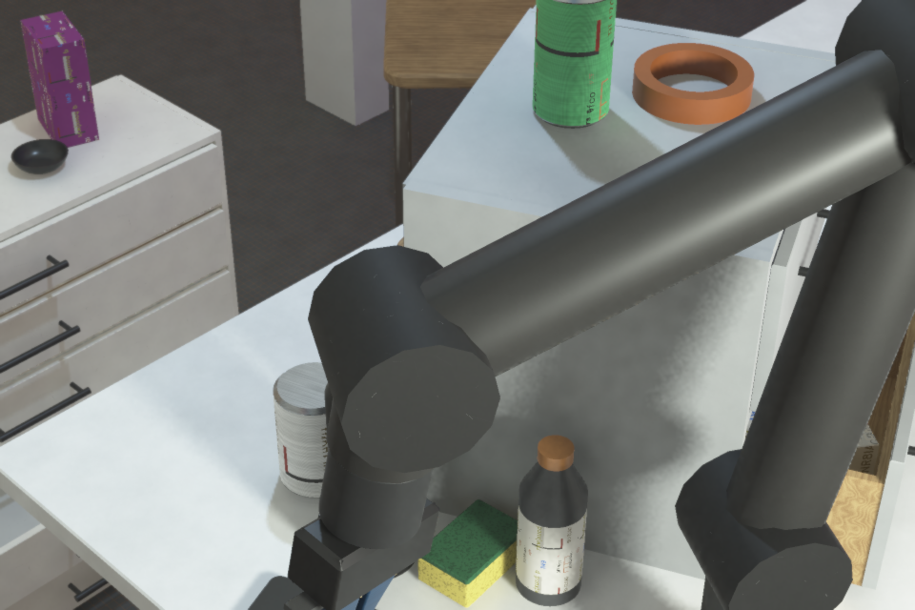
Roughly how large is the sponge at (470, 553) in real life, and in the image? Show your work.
True size ≈ 9.4 cm
Edges: (434, 588), (510, 516)
Size in the image = √((510 − 434)² + (588 − 516)²) = 105 px
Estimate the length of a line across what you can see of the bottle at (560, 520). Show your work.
True size ≈ 5.7 cm
Edges: (517, 519), (585, 521)
Size in the image = √((585 − 517)² + (521 − 519)²) = 68 px
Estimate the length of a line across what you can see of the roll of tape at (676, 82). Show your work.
True size ≈ 10.2 cm
Edges: (633, 78), (752, 89)
Size in the image = √((752 − 633)² + (89 − 78)²) = 120 px
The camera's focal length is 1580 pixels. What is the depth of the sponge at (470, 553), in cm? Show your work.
Depth = focal length × true size ÷ size in the image = 1580 × 9.4 ÷ 105 = 141.4 cm
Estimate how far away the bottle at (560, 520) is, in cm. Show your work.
Depth = focal length × true size ÷ size in the image = 1580 × 5.7 ÷ 68 = 132.4 cm
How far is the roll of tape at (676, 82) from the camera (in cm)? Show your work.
Depth = focal length × true size ÷ size in the image = 1580 × 10.2 ÷ 120 = 134.3 cm
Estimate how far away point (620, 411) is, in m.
1.320
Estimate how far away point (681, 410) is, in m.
1.297
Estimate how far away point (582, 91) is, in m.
1.318
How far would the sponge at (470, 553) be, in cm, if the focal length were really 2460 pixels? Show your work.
Depth = focal length × true size ÷ size in the image = 2460 × 9.4 ÷ 105 = 220.2 cm
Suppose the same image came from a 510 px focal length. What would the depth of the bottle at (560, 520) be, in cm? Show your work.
Depth = focal length × true size ÷ size in the image = 510 × 5.7 ÷ 68 = 42.8 cm
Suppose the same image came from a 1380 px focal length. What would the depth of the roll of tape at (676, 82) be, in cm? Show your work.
Depth = focal length × true size ÷ size in the image = 1380 × 10.2 ÷ 120 = 117.3 cm
